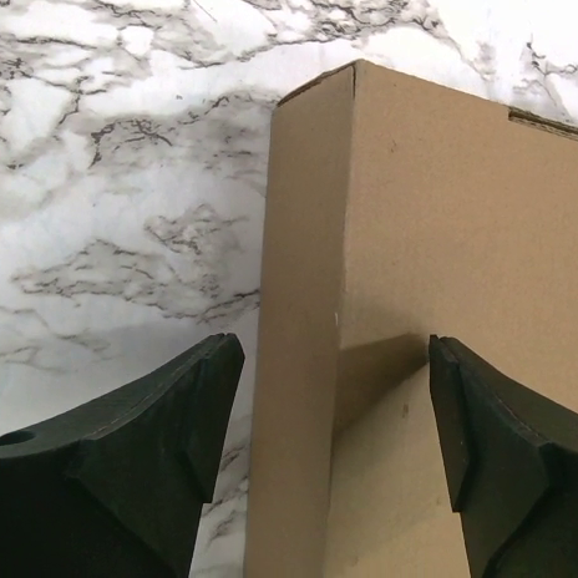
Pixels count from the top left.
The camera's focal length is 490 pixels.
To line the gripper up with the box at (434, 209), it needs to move 0.03 m right.
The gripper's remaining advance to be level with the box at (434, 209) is 0.03 m.
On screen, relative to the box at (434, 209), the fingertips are lower.
